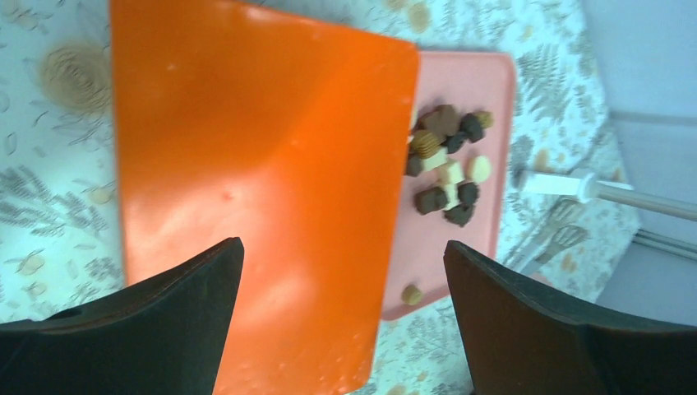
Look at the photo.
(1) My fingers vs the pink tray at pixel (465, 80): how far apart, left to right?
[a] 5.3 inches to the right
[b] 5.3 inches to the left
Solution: [a]
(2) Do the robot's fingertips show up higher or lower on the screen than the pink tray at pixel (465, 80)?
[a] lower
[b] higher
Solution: [a]
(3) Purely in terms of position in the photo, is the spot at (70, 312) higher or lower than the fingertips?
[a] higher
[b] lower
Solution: [b]
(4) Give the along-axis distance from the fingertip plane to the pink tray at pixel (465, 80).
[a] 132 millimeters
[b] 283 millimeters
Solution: [b]
